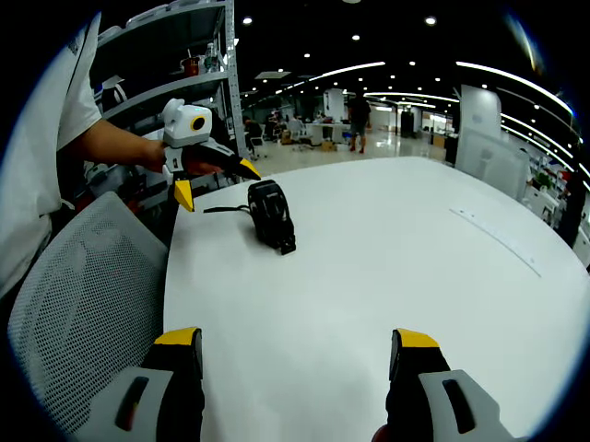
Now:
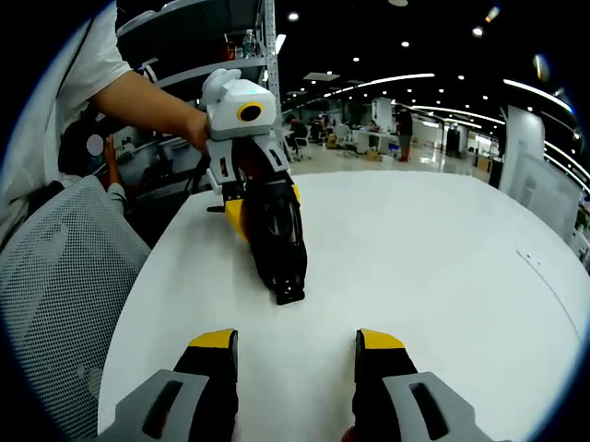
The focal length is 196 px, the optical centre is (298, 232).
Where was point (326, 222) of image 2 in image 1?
[301, 207]
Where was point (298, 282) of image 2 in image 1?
[294, 241]
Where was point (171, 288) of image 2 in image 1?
[204, 267]
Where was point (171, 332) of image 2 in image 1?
[218, 291]
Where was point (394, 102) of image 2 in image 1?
[345, 92]
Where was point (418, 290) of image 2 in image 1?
[370, 237]
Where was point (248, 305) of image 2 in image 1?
[266, 261]
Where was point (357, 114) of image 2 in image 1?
[309, 107]
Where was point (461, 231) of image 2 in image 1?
[402, 200]
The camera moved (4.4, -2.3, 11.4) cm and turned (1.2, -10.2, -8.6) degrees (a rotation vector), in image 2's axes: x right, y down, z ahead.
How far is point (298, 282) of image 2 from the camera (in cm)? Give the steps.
Same point in image 1: (294, 241)
Lens distortion: small
Without the rotation = (294, 241) rotated by (-1.2, 10.2, 8.6) degrees = (327, 247)
Shift in y = 247 - 282 = -35 px
Pixels from centre = 247 - 232 = 15 px
Depth = (focal length · move down - pixels from centre · move ahead) / shift = (196 · (-2.3) - 15 · 11.4) / (-35) = (-450.8 - 171) / (-35) = -621.8 / (-35) = 17.8 cm
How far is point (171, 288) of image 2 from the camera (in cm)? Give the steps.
Same point in image 1: (204, 267)
Lens distortion: too large to triangulate
Depth ≈ 18.5 cm
